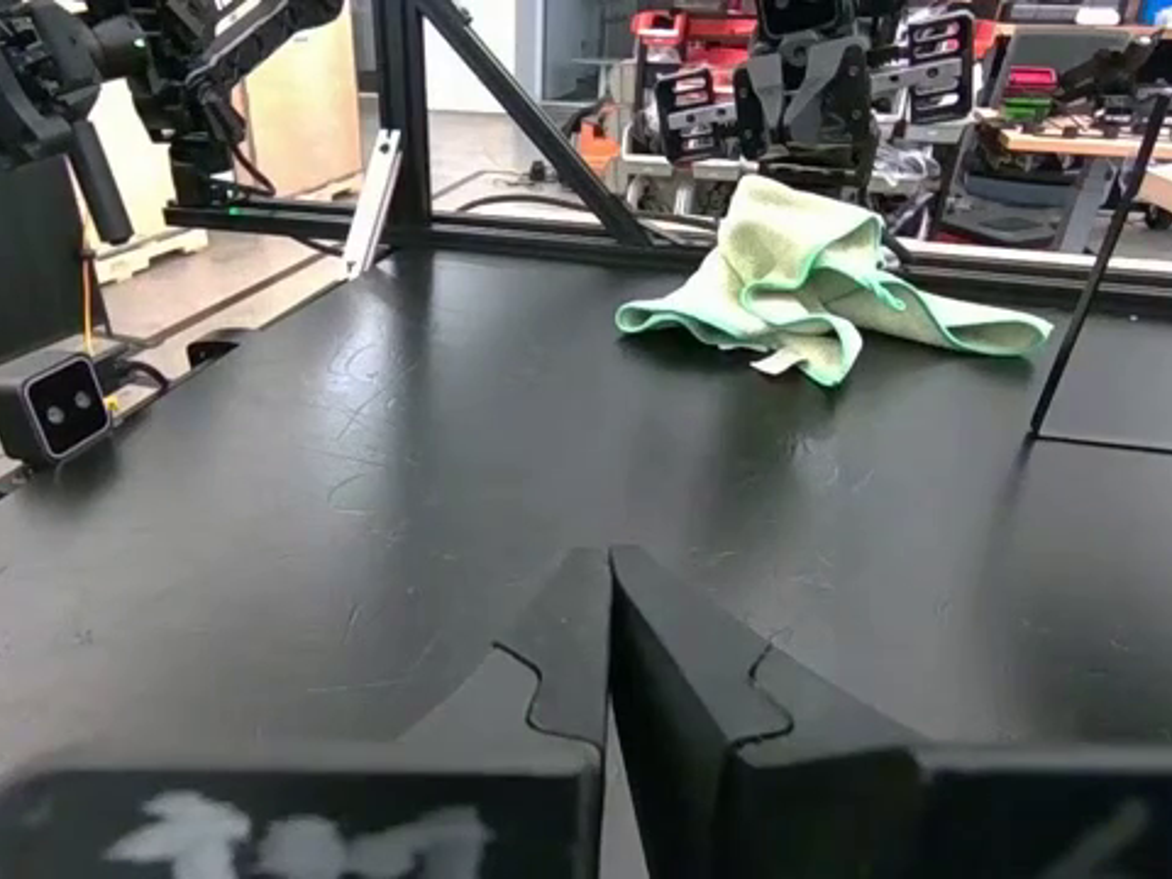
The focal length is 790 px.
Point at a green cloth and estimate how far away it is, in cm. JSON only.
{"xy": [792, 289], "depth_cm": 53.7}
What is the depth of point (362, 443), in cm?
42.4
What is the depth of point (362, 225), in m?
0.697
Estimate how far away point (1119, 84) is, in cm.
210.4
